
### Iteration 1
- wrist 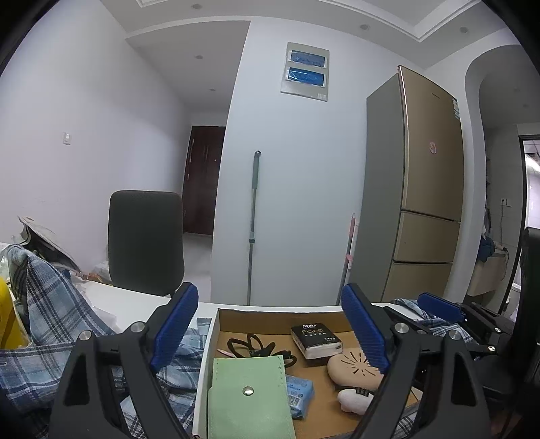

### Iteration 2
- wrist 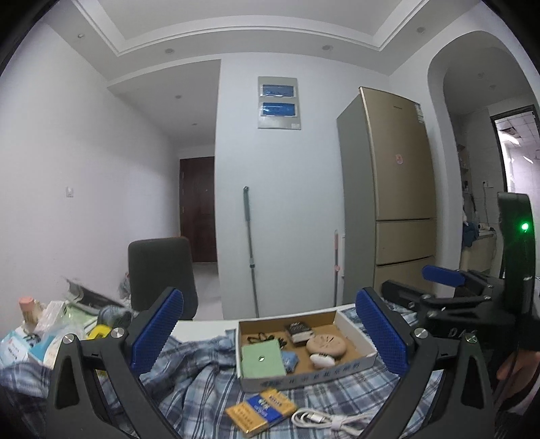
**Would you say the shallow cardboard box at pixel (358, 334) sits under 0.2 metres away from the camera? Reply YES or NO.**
NO

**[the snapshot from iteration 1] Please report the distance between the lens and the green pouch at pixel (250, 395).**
Roughly 0.14 metres

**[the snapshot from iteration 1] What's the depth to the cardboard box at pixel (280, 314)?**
Roughly 0.27 metres

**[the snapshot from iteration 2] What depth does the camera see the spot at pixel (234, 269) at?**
Roughly 1.49 metres

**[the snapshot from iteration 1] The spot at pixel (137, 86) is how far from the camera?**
Roughly 1.57 metres

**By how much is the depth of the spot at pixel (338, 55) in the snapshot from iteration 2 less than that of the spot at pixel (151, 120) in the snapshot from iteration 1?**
0.80 metres

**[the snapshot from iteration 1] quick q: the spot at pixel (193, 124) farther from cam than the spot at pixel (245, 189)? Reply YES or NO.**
YES

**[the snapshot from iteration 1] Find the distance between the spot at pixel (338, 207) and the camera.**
Roughly 1.32 metres

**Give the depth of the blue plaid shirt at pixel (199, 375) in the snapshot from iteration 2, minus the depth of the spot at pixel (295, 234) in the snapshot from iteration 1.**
-1.07 metres

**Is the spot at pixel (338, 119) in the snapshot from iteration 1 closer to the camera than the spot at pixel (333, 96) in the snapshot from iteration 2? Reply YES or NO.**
YES

